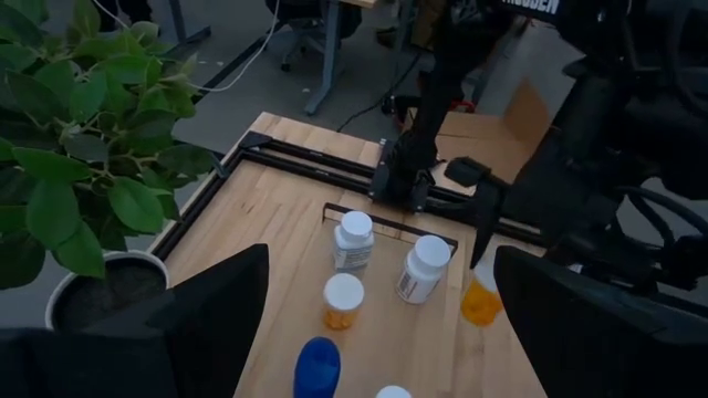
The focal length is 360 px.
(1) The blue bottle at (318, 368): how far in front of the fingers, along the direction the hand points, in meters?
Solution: The blue bottle at (318, 368): 0.153 meters.
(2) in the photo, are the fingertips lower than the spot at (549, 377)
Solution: No.
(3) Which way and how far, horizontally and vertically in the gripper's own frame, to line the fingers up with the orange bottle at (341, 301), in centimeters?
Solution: Move the gripper 2.8 centimeters left and 18.2 centimeters down.
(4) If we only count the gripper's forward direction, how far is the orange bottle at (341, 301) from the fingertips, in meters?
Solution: 0.237 meters forward.
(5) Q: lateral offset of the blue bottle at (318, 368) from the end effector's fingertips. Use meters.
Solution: Roughly 0.045 meters left.
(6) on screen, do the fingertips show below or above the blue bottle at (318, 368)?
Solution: The fingertips appear above the blue bottle at (318, 368) in the picture.
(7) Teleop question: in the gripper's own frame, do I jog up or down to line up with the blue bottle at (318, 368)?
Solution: For pointing at the blue bottle at (318, 368), the required vertical shift in the end effector's frame is down.
